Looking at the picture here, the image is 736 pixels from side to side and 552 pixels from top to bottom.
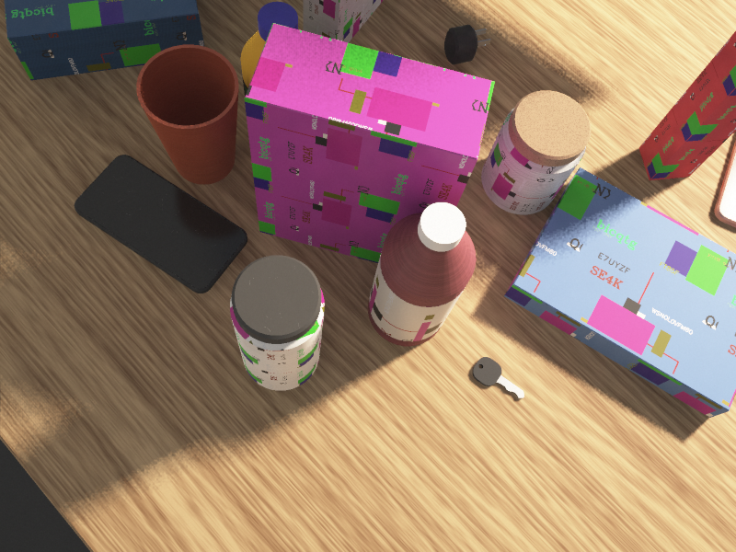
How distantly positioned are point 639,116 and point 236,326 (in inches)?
18.94

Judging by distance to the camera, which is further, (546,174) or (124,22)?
(124,22)

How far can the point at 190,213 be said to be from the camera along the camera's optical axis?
0.647 meters

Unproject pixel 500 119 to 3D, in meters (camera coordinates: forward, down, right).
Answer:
(0.723, -0.155, 0.131)

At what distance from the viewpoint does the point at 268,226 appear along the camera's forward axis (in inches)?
25.21

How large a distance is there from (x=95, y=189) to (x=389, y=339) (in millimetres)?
291

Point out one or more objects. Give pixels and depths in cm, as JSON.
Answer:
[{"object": "cup", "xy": [192, 100], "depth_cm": 64.2}, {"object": "jar", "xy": [278, 321], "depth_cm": 47.2}]

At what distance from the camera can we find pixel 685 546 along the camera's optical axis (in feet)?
1.935

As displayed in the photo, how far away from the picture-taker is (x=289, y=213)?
0.606 meters

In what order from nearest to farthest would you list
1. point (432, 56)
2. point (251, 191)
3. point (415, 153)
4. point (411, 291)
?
point (415, 153), point (411, 291), point (251, 191), point (432, 56)

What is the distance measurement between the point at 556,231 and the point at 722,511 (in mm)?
268

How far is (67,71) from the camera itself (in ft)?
2.264

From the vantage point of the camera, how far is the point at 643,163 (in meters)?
0.719

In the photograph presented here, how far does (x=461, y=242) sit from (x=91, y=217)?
335mm

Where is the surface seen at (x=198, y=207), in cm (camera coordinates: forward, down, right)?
(65.0, -6.1, -15.1)

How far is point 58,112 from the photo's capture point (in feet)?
2.235

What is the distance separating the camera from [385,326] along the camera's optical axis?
23.74 inches

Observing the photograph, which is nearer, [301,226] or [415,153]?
[415,153]
